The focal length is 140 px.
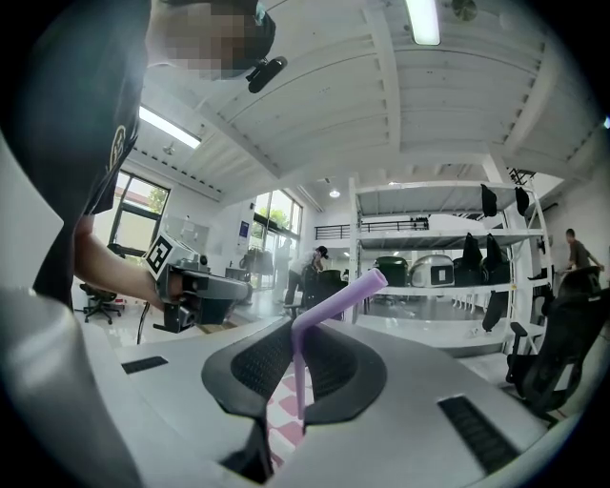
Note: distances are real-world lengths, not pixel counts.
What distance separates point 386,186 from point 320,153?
4.552ft

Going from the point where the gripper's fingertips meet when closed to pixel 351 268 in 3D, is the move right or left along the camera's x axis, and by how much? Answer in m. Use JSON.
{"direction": "right", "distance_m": 0.380}

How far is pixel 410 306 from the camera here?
3.719m

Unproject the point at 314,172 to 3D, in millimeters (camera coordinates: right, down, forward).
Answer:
(149, -1132, 2137)

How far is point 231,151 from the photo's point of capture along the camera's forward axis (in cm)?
196.2

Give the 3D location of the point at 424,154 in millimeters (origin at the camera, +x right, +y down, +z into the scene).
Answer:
(1605, -1190, 1414)

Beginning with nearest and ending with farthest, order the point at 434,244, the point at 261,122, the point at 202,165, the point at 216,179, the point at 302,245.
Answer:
the point at 434,244, the point at 261,122, the point at 202,165, the point at 216,179, the point at 302,245

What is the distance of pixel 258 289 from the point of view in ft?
14.617

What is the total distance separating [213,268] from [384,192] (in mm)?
3650

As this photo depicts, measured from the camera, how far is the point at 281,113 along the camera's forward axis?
55.00 inches

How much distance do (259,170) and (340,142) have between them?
4.962ft

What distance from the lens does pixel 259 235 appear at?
15.660 ft

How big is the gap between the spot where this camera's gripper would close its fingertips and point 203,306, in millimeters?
225

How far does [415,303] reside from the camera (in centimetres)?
384.3

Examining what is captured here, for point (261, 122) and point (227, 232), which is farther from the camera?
point (227, 232)

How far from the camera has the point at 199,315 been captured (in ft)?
0.722

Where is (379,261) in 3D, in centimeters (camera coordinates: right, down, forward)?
(65.5, 15.7, 116.9)

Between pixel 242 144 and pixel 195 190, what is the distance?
1846mm

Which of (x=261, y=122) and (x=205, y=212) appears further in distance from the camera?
(x=205, y=212)

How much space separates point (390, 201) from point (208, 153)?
2.826m

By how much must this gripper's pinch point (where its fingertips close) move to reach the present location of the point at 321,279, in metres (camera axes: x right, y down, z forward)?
(0.223, 0.405, 1.679)

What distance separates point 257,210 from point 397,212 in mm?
4157

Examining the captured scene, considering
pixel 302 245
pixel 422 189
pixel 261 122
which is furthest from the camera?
pixel 302 245

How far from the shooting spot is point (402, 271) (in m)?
1.058

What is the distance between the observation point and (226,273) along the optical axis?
11.003 feet

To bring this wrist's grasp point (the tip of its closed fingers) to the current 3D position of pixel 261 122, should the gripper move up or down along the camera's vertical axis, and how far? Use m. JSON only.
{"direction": "up", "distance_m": 1.631}

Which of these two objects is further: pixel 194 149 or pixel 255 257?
pixel 255 257
